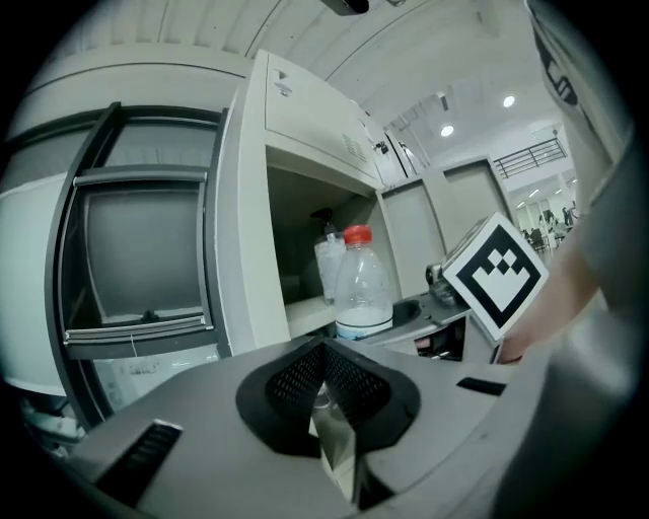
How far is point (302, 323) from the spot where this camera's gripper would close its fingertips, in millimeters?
96

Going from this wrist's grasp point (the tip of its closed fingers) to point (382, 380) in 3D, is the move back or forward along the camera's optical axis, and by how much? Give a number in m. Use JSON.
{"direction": "back", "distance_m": 0.061}

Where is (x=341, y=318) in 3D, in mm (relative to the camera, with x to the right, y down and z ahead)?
(17, 62, 153)

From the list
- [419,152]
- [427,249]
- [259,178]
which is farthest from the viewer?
[419,152]

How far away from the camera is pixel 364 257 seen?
0.16 m

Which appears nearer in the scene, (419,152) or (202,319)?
(202,319)

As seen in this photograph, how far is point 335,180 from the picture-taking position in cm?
24.7

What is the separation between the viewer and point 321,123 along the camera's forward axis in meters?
0.24

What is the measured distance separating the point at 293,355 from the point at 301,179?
27.2cm

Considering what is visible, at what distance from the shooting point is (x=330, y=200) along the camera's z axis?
1.227 feet

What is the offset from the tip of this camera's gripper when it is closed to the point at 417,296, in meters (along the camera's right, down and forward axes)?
(0.109, -0.006, 0.065)

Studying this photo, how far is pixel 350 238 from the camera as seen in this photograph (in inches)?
6.57

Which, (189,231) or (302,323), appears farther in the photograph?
(189,231)

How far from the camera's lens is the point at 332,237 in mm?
251

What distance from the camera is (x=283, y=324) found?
0.12 m

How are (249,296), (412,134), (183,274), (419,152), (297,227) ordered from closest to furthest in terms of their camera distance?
(249,296) < (297,227) < (183,274) < (412,134) < (419,152)

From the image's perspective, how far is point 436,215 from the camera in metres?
0.25

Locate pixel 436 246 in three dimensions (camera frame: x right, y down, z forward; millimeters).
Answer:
(213, -25, 253)

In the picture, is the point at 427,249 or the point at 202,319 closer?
the point at 427,249

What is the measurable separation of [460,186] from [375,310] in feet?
0.97

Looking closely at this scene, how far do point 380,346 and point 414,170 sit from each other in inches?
38.97

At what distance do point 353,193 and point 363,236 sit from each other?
0.24 metres

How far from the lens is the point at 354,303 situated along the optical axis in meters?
0.15

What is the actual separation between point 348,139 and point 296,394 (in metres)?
0.41

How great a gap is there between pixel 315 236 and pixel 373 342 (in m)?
0.43

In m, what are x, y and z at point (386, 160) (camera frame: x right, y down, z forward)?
(0.201, -0.322, 0.426)

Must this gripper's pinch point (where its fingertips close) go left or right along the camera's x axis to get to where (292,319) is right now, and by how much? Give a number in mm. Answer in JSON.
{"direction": "left", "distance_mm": 51}
